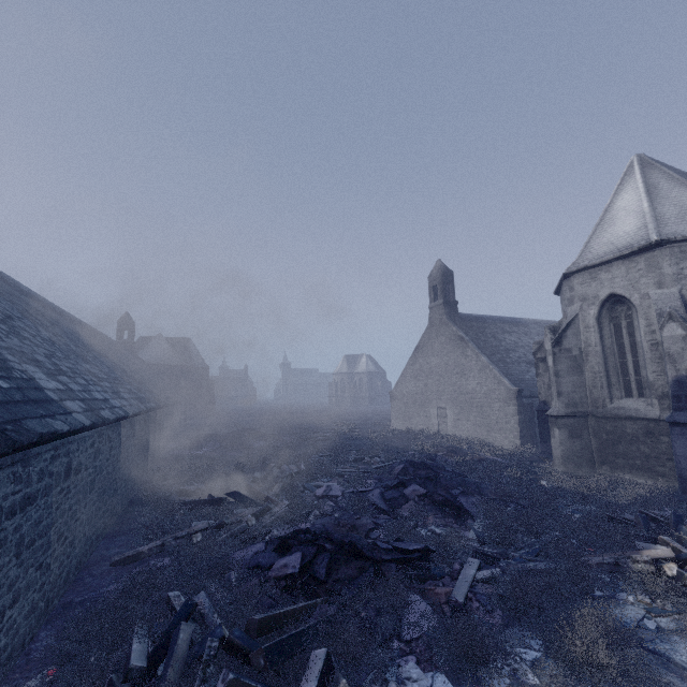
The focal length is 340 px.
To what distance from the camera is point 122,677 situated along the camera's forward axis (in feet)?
12.2

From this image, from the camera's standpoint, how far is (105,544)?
7883 millimetres

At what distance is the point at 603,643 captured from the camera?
410 centimetres

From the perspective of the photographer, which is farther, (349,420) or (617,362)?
(349,420)

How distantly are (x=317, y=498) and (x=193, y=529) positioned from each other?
14.1ft

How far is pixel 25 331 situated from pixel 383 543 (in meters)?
10.0

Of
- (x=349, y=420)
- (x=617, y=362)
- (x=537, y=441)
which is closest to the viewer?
(x=617, y=362)

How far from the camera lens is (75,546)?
641cm

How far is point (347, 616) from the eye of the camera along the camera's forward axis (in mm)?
4668

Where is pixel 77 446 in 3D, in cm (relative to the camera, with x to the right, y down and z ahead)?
(-492, 190, 636)

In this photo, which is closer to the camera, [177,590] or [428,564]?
[177,590]

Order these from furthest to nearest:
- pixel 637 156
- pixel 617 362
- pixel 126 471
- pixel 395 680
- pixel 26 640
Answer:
pixel 637 156
pixel 617 362
pixel 126 471
pixel 26 640
pixel 395 680

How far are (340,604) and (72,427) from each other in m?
5.00

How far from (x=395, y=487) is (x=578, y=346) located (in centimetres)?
848

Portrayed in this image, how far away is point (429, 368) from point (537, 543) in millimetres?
19543

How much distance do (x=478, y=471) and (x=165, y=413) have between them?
60.0 ft

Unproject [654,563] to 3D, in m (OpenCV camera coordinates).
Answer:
(5.02, 3.55, 5.55)

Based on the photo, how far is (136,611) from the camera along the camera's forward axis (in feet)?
14.8

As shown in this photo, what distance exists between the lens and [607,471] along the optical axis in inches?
456

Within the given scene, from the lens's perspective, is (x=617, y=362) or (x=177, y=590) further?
(x=617, y=362)

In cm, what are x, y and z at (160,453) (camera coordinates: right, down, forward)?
(-1024, 616, 1922)

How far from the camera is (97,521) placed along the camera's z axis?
7.71 meters

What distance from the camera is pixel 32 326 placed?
991 cm
